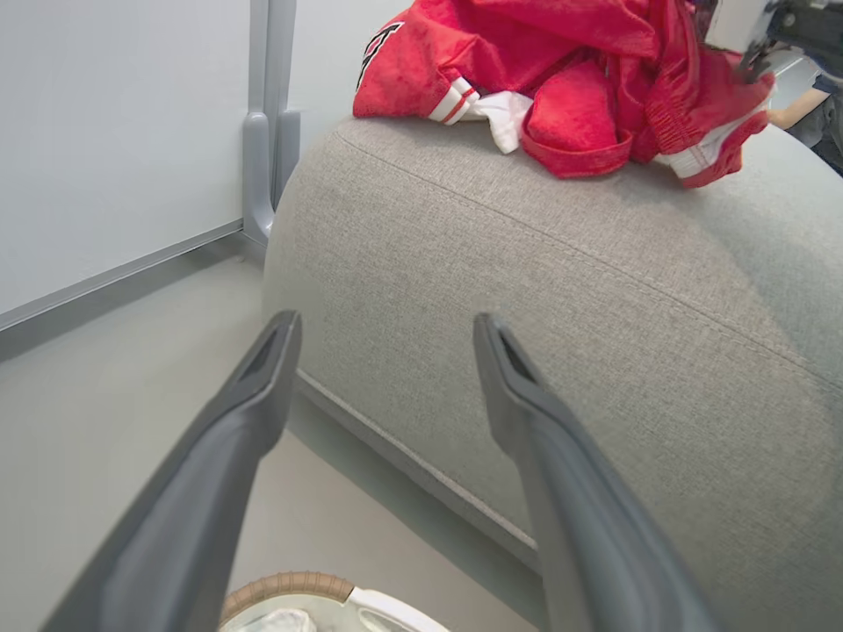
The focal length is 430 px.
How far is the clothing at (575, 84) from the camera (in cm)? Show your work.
Actual span ~ 26.4 cm
Opposite edges: (362, 69), (765, 99)
Apparent span = sqrt((765 - 362)**2 + (99 - 69)**2) = 404 px
Distance from the camera = focal length * actual span / apparent span = 430 * 26.4 / 404 = 28.1 cm
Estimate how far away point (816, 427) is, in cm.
21.2
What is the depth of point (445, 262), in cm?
28.1
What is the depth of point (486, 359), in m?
0.10
